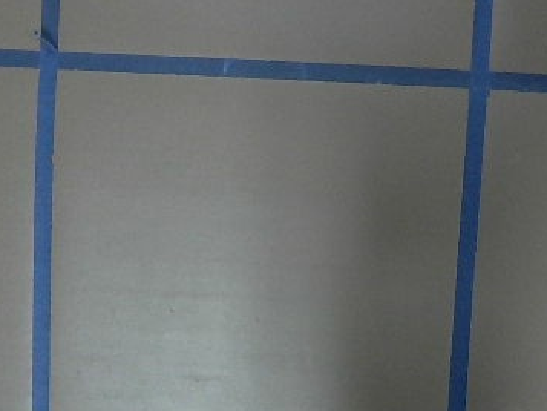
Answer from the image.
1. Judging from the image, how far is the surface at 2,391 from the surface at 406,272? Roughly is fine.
Approx. 24 cm.
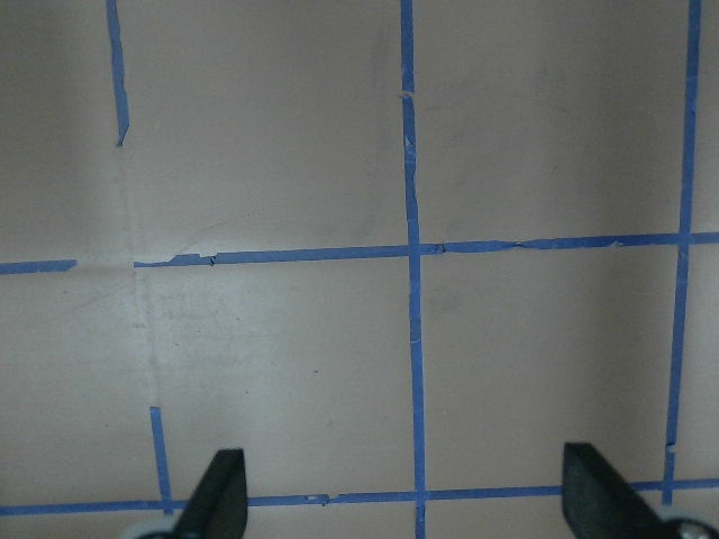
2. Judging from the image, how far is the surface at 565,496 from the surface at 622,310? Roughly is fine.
Approx. 37 cm.
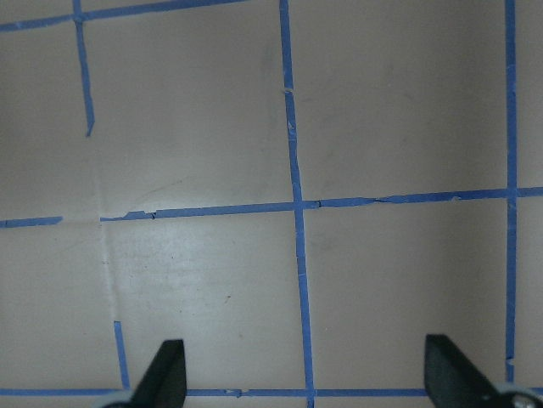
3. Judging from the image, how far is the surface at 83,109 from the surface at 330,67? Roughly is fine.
Approx. 29 cm.
